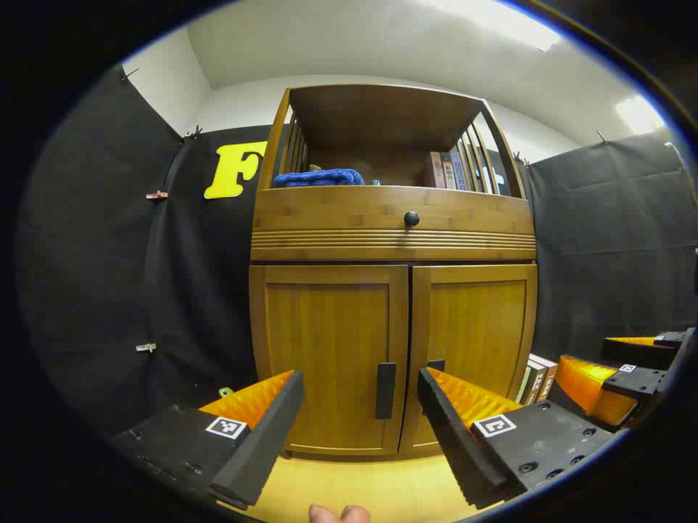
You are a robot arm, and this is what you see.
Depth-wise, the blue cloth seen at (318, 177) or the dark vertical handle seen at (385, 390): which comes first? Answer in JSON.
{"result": "dark vertical handle"}
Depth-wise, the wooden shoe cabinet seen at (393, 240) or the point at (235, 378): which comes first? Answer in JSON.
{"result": "wooden shoe cabinet seen at (393, 240)"}
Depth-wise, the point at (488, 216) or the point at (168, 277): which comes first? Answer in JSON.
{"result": "point at (488, 216)"}
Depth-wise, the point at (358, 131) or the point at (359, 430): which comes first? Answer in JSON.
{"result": "point at (359, 430)"}
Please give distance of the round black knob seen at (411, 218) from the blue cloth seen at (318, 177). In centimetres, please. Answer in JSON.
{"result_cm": 21.7}
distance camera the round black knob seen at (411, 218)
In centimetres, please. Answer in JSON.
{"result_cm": 36.9}
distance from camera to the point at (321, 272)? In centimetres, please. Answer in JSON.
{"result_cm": 38.7}
